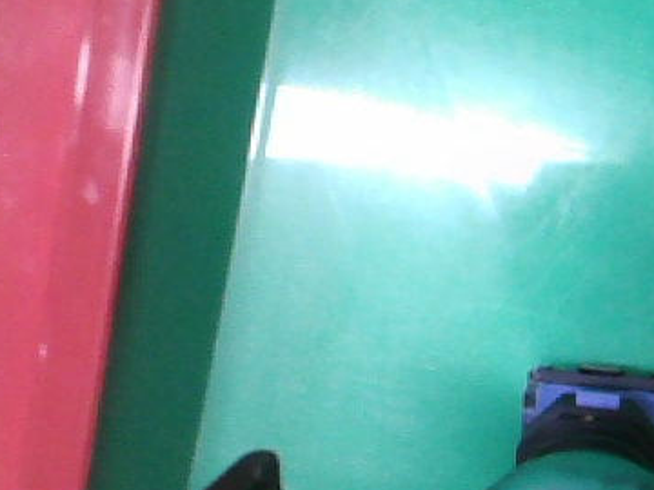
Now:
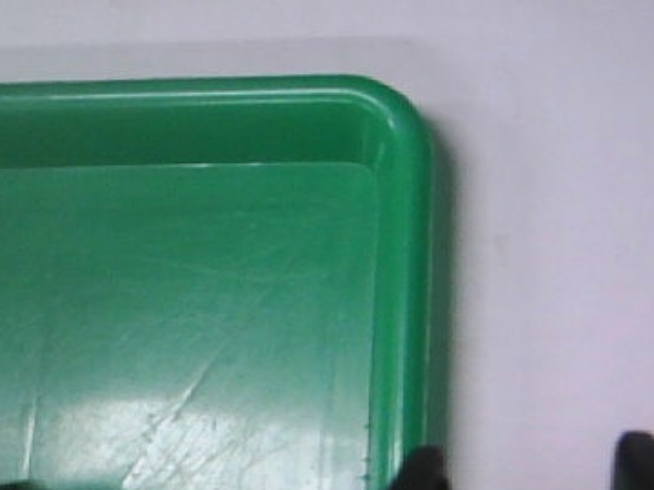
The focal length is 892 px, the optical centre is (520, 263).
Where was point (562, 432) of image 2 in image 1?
out of view
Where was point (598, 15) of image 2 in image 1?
out of view
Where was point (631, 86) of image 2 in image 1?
out of view
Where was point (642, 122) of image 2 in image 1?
out of view
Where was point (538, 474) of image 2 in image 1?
out of view
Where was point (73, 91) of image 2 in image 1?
out of view
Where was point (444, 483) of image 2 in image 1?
on the gripper
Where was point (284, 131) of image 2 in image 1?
out of view
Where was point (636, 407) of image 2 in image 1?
out of view
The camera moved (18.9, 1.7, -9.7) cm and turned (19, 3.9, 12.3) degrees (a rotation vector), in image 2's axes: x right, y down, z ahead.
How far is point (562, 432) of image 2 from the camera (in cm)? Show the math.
In image 1: out of view, so can't triangulate
Estimated depth ≈ 27.8 cm
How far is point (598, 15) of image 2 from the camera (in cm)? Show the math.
In image 1: out of view, so can't triangulate
Estimated depth ≈ 31.6 cm
